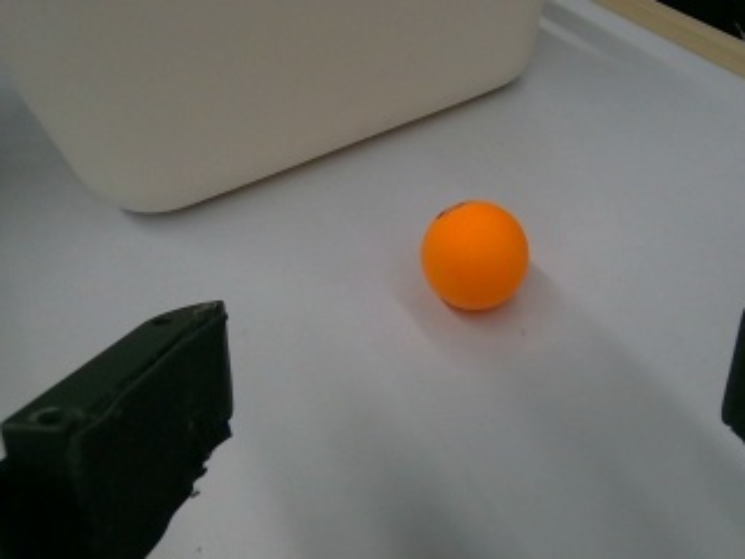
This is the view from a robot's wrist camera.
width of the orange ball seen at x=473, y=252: 3.8 cm
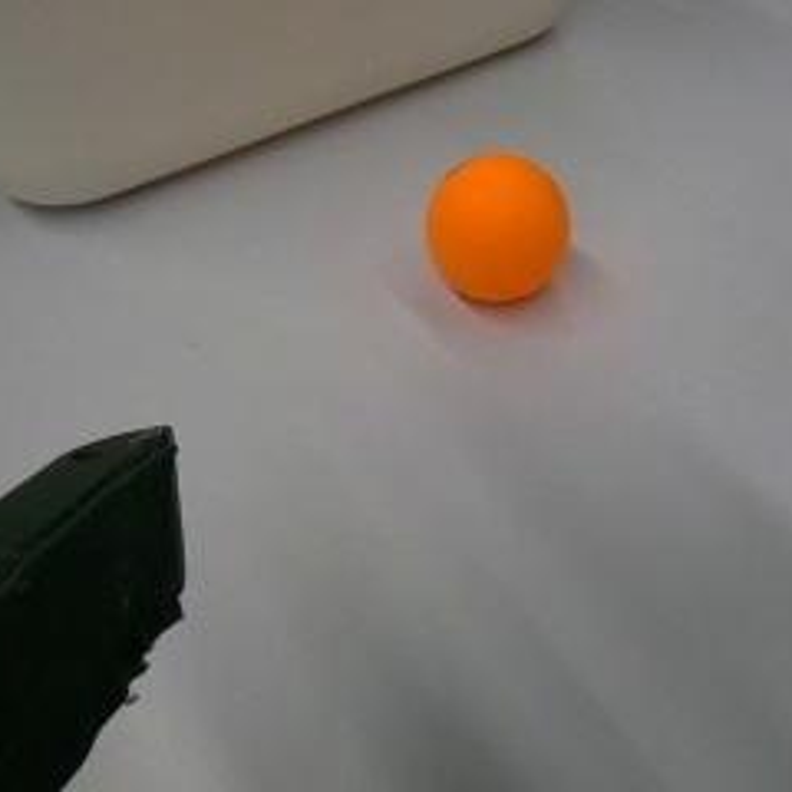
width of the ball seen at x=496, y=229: 3.8 cm
